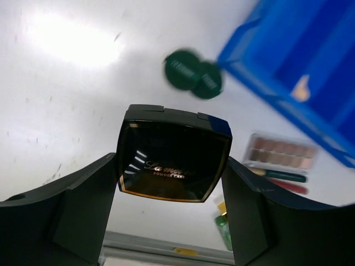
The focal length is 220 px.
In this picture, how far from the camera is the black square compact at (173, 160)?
13 cm.
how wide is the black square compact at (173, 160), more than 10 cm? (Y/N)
N.
